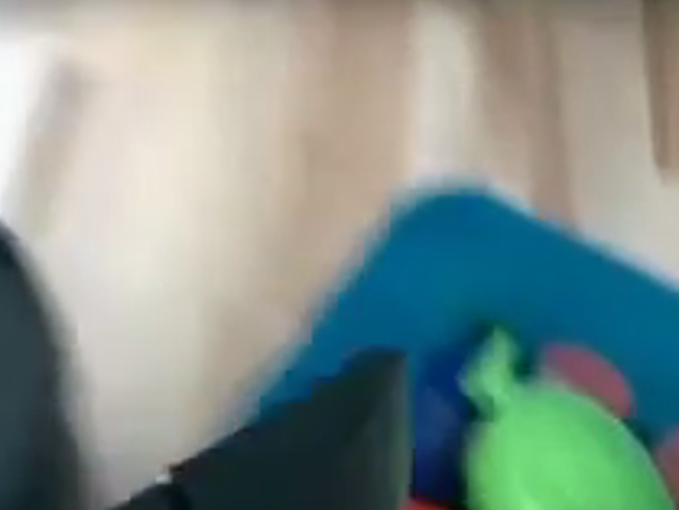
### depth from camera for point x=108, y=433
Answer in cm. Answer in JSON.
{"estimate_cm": 33.0}

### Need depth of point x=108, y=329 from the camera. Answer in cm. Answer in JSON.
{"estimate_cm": 35.1}

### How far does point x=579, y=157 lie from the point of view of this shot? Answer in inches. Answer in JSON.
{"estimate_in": 14.3}

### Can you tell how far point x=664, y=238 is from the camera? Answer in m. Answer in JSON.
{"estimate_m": 0.340}

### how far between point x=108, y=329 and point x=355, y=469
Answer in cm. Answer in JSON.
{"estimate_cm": 27.4}

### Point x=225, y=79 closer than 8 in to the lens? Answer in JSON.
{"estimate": false}

